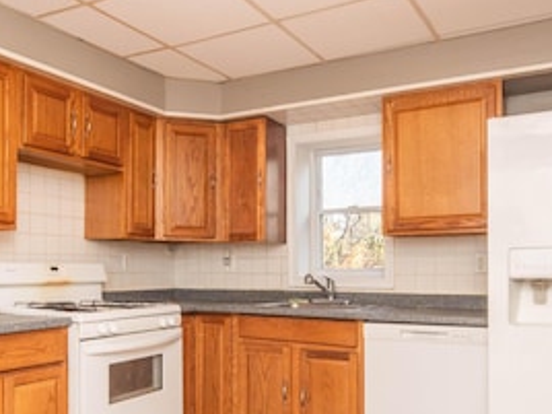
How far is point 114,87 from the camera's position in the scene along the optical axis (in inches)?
136

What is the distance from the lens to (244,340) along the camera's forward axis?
3.56 meters

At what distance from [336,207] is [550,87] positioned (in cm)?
143

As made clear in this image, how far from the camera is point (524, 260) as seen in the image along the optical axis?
274cm

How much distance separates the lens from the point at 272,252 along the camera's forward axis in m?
4.24

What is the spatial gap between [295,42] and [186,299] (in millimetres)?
2003

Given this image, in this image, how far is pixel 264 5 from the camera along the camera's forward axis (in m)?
2.91

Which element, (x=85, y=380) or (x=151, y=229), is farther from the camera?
(x=151, y=229)

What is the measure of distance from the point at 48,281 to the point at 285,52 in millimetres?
1827

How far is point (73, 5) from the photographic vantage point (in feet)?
9.30

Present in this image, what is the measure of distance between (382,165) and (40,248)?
6.69ft

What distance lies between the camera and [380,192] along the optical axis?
4.07 m

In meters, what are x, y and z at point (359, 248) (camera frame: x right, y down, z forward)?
(0.53, 0.28, 4.08)

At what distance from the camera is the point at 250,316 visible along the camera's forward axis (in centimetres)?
355

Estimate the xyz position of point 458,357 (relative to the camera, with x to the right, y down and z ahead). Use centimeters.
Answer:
(87, 74, 300)

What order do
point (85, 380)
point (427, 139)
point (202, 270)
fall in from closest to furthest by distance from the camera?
point (85, 380), point (427, 139), point (202, 270)

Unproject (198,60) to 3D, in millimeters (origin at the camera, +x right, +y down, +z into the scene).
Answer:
(-459, -833, 3646)

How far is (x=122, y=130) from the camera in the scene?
11.9 ft

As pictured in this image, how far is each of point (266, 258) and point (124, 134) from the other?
50.9 inches

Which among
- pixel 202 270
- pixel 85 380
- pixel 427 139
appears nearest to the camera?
pixel 85 380

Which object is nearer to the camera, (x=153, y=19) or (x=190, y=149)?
(x=153, y=19)

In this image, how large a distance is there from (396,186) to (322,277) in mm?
925
